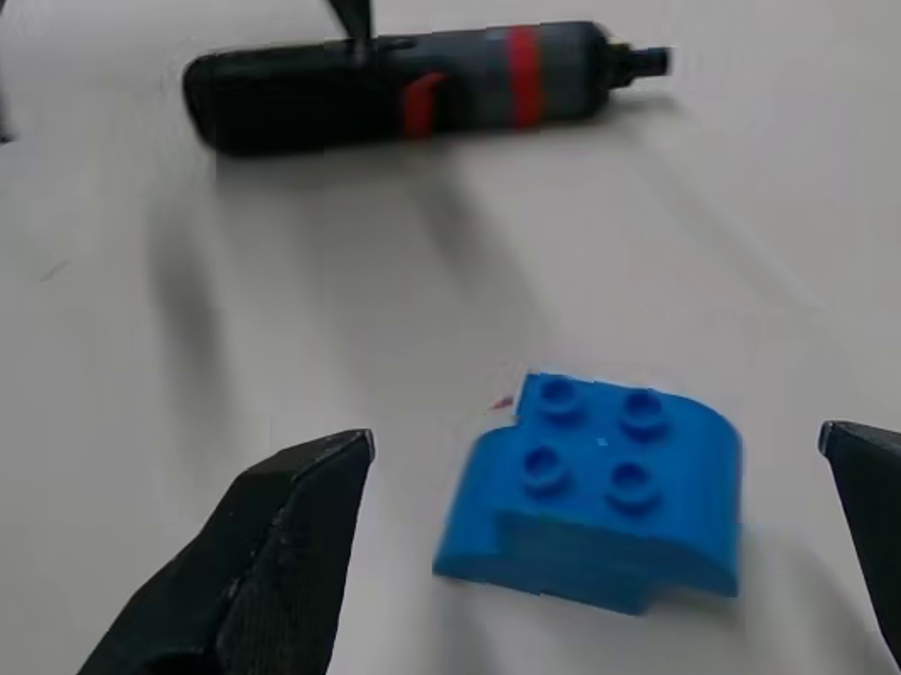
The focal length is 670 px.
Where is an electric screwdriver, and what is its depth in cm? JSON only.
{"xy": [420, 88], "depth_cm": 23.0}
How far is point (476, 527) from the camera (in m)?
0.134
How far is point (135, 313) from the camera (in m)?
0.191
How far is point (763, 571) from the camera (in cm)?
13.7
